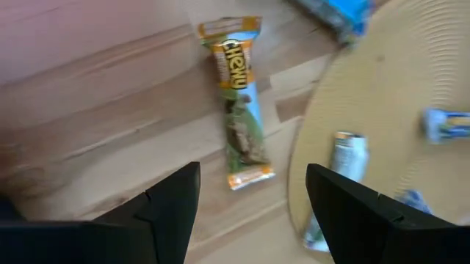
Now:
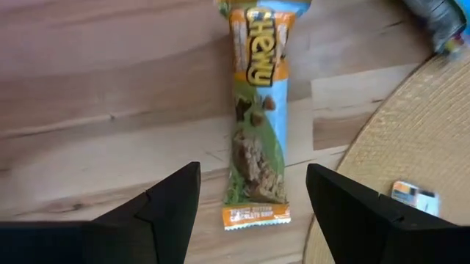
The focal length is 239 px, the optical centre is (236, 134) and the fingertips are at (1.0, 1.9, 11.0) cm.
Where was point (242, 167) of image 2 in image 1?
[236, 144]
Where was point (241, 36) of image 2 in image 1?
[222, 60]
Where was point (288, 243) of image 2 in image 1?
[276, 192]
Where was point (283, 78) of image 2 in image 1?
[252, 80]
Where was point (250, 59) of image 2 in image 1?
[230, 73]
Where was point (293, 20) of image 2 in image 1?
[251, 43]
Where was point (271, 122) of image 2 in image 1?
[250, 110]
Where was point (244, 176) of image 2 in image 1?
[238, 150]
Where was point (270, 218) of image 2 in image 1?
[260, 175]
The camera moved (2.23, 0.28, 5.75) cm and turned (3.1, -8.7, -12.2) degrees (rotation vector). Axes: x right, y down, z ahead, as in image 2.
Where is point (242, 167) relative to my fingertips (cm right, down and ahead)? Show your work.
Same point in image 1: (236, 144)
Lens distortion: small
Corrected for the turn = (236, 144) rotated by (-3.1, 8.7, 12.2) degrees = (269, 161)
Disparity in x = 269 - 242 = 27 px
Pixels from centre = 269 - 236 = 33 px
Depth = (focal length * move right - pixels from centre * move ahead) / disparity = (239 * 2.23 - 33 * 5.75) / 27 = (532.97 - 189.75) / 27 = 343.22 / 27 = 12.7 cm
Right of the camera = (x - centre x) * depth / focal length = (242 - 236) * 12.7 / 239 = 0.3 cm
Down from the camera = (y - centre y) * depth / focal length = (167 - 134) * 12.7 / 239 = 1.8 cm
Offset = (right, down, depth) - fingertips = (0.3, 1.8, 12.7) - (1.0, 1.9, 11.0) = (-0.7, -0.1, 1.7) cm
Between the fingers? no
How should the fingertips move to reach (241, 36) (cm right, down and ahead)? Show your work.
Same point in image 1: (222, 60)
Lens distortion: small
Corrected for the turn = (222, 60) rotated by (-3.1, 8.7, 12.2) degrees = (273, 76)
Disparity in y = 76 - 36 = 40 px
Pixels from centre = 76 - 134 = -58 px
Depth = (focal length * move down - pixels from centre * move ahead) / disparity = (239 * 0.28 - (-58) * 5.75) / 40 = (66.92 - (-333.5)) / 40 = 400.42 / 40 = 10.0 cm
Right of the camera = (x - centre x) * depth / focal length = (241 - 236) * 10.0 / 239 = 0.2 cm
Down from the camera = (y - centre y) * depth / focal length = (36 - 134) * 10.0 / 239 = -4.1 cm
Offset = (right, down, depth) - fingertips = (0.2, -4.1, 10.0) - (1.0, 1.9, 11.0) = (-0.8, -6.0, -1.0) cm
Between the fingers? no
